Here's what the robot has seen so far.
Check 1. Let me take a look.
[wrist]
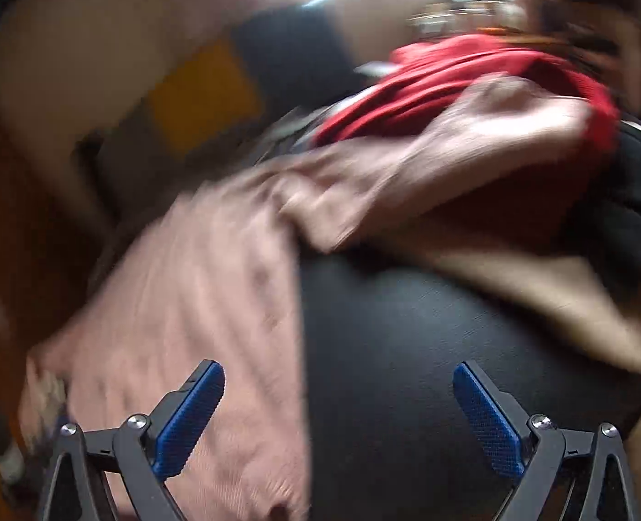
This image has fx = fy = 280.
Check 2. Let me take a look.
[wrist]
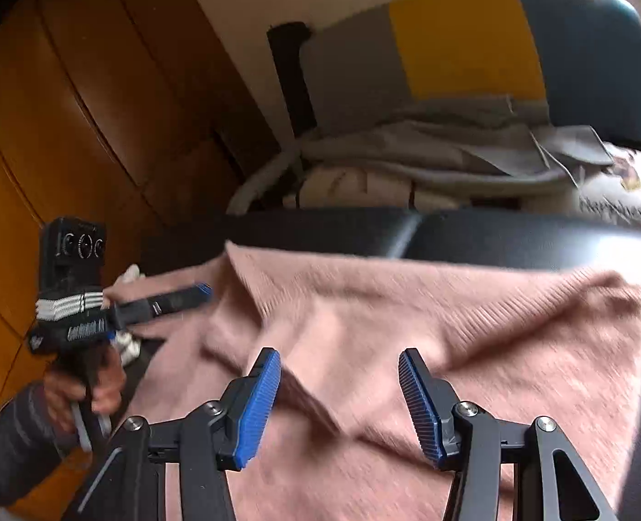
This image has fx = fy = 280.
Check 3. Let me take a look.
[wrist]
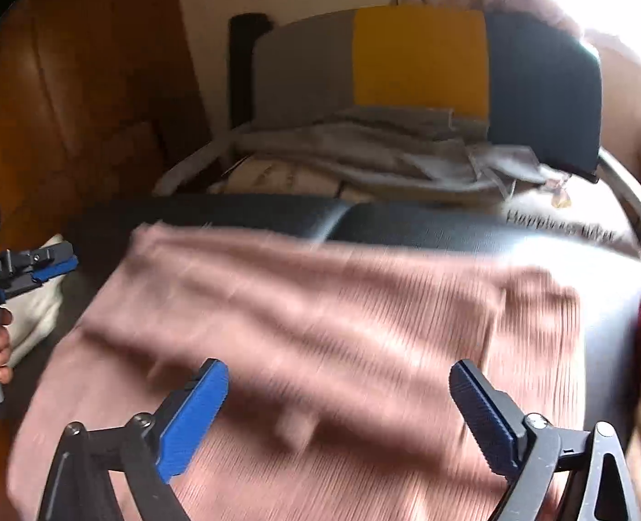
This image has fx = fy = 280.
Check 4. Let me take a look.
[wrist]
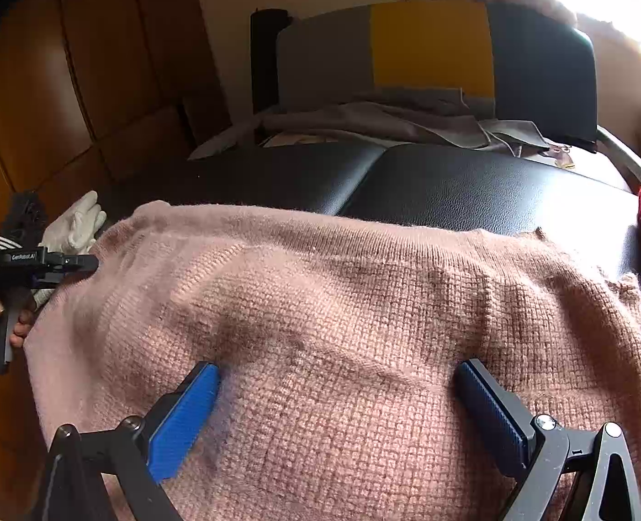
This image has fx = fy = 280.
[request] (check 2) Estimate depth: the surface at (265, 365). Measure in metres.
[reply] The distance between the camera and the surface at (265, 365) comes out to 0.105 metres.
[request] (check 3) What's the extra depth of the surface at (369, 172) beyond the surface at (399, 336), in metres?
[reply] Seen from the camera, the surface at (369, 172) lies further off than the surface at (399, 336) by about 0.385 metres.
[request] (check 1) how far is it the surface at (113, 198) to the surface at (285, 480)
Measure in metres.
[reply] Straight-line distance, the surface at (113, 198) to the surface at (285, 480): 1.235 metres.
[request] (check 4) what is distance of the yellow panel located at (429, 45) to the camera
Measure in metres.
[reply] The distance between the camera and the yellow panel located at (429, 45) comes out to 0.565 metres.
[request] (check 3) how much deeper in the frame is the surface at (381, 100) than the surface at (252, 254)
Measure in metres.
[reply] Subtracting the depth of the surface at (252, 254) from that of the surface at (381, 100) gives 0.402 metres.
